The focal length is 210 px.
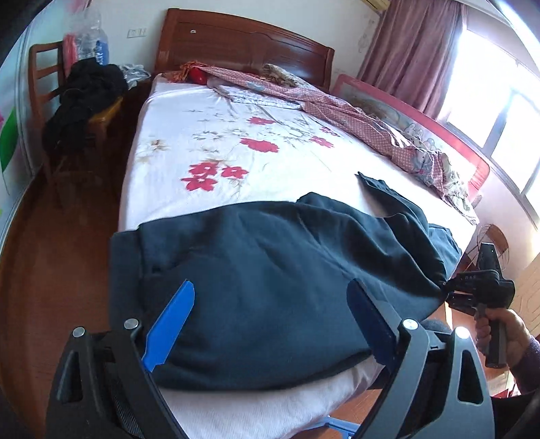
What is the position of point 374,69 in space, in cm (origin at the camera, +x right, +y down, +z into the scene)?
(131.8, -191.1, 190.7)

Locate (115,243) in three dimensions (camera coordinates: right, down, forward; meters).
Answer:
(-0.155, 0.023, 0.168)

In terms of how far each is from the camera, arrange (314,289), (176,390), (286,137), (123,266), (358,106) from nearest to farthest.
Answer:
(176,390) < (123,266) < (314,289) < (286,137) < (358,106)

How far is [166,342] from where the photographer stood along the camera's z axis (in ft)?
0.227

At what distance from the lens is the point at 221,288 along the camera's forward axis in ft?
0.577

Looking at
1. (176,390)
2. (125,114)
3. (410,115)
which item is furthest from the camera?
(410,115)

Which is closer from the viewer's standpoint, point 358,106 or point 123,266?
point 123,266

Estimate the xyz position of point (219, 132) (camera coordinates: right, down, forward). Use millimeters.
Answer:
(-133, -232, 516)

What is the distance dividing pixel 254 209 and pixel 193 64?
1294 mm

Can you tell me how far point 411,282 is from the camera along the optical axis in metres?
0.259

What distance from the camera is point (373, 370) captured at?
6.55 inches

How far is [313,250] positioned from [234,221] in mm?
101

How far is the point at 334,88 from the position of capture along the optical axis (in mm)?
1920

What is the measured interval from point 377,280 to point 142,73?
1.833 metres

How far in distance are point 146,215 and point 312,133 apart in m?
0.690

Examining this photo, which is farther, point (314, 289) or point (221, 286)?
point (314, 289)

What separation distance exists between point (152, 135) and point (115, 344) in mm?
496

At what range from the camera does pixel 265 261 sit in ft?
0.713

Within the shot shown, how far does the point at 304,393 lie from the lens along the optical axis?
139mm

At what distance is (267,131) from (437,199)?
822 millimetres

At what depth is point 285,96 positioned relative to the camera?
3.671 ft

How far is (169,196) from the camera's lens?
28.6 centimetres

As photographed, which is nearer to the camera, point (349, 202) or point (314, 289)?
point (314, 289)
